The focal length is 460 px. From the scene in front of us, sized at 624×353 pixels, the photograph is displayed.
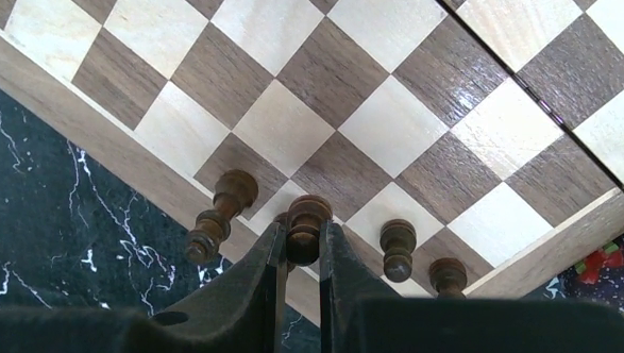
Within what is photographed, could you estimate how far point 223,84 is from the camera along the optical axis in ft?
0.58

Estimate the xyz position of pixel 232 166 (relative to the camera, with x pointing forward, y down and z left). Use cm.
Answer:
(19.4, -0.4, 3.3)

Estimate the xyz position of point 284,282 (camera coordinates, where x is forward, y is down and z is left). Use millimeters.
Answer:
(125, 29, 7)

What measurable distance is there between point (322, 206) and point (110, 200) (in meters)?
0.14

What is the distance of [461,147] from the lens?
17.3 centimetres

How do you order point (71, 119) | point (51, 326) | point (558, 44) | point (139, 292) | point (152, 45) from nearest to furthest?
point (51, 326) → point (558, 44) → point (152, 45) → point (71, 119) → point (139, 292)

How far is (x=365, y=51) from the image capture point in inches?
6.41

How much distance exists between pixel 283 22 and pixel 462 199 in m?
0.10

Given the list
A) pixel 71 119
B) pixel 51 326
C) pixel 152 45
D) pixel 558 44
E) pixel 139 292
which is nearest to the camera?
pixel 51 326

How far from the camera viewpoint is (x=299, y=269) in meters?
0.21

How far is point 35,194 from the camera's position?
25.1 centimetres

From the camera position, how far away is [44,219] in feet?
0.85

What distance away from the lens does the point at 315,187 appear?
0.631ft

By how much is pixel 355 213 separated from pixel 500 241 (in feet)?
0.20

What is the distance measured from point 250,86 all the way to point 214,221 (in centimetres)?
5.3

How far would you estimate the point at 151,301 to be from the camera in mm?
275

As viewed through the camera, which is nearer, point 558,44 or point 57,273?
point 558,44

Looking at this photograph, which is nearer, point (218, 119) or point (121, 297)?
point (218, 119)

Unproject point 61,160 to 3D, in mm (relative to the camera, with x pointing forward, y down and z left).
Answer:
(238, -8, 128)

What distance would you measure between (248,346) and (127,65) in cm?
14.4

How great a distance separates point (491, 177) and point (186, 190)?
0.13 meters

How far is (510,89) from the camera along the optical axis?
0.16 m

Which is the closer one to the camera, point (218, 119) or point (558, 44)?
point (558, 44)
